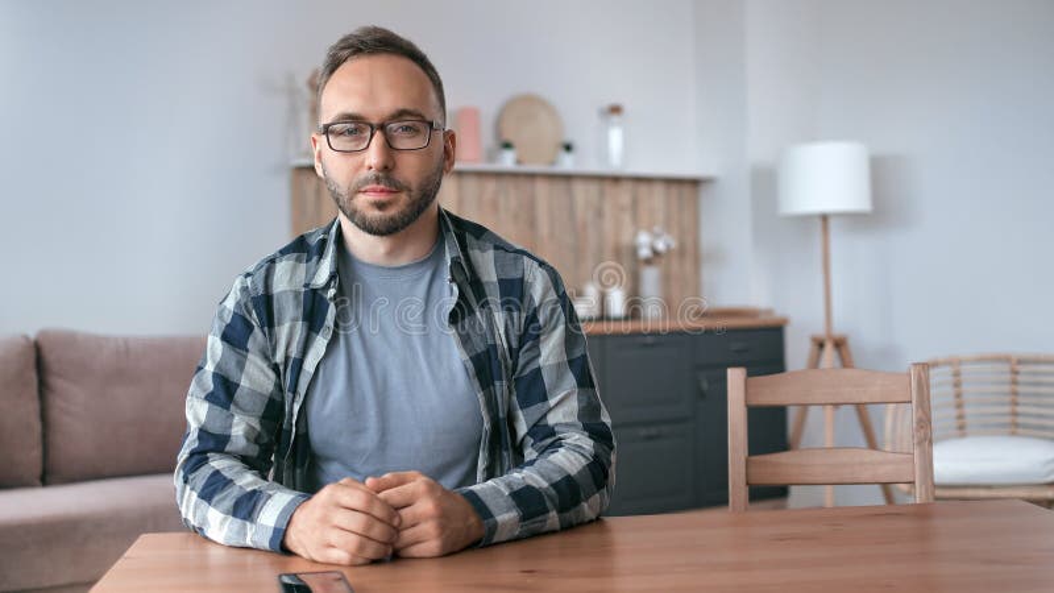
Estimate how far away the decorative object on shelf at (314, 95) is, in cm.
421.1
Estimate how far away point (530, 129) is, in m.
4.746
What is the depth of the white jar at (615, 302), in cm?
475.4
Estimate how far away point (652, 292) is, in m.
4.902
